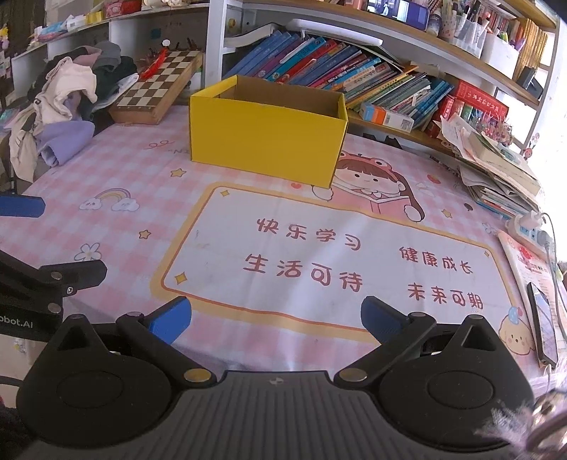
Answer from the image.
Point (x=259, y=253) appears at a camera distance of 12 inches.
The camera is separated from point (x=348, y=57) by 22 inches.
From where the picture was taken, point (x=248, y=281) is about 11 inches away.
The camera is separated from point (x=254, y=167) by 16 inches.
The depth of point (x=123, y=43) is 24 inches.
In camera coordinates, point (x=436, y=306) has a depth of 11 inches.
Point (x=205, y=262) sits 11 inches from the camera.
